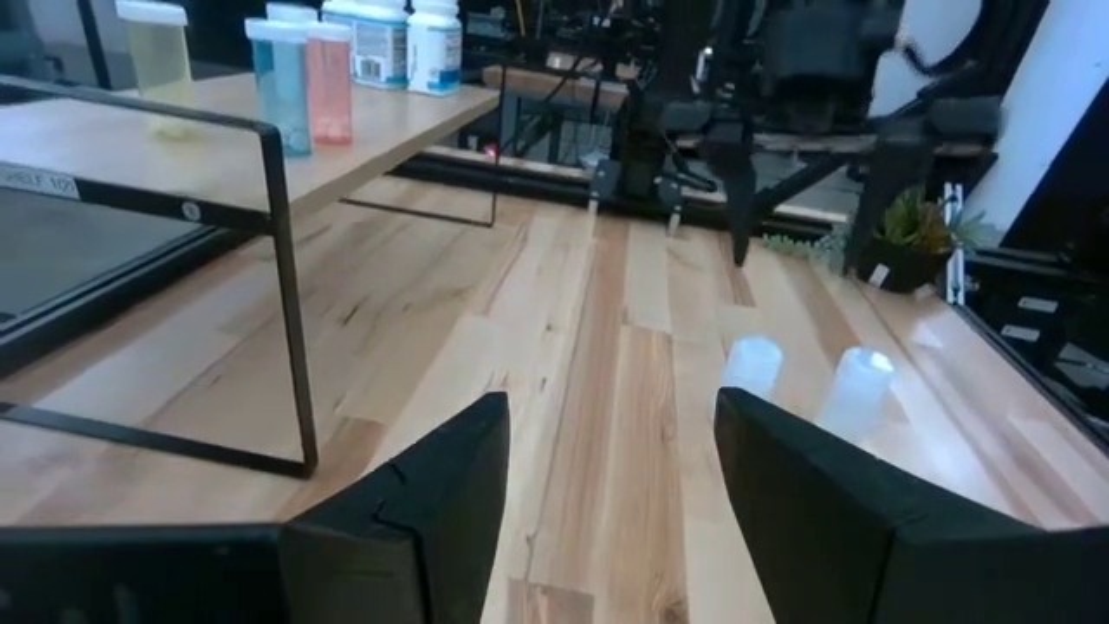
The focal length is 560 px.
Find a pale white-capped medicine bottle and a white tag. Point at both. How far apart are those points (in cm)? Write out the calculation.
Pale white-capped medicine bottle: at (434, 84), depth ≈ 50.6 cm
White tag: at (21, 179), depth ≈ 23.1 cm
Difference across the image ≈ 18.9 cm
Depth difference = 50.6 − 23.1 = 27.5 cm
Distance = √(difference across the image² + depth difference²) = √(18.9² + 27.5²) = 33.4 cm
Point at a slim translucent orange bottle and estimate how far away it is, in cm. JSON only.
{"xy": [330, 35], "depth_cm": 29.3}
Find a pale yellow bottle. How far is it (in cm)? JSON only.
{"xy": [156, 59], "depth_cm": 27.2}
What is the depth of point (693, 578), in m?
0.275
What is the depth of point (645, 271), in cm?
59.5
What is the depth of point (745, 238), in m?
0.353
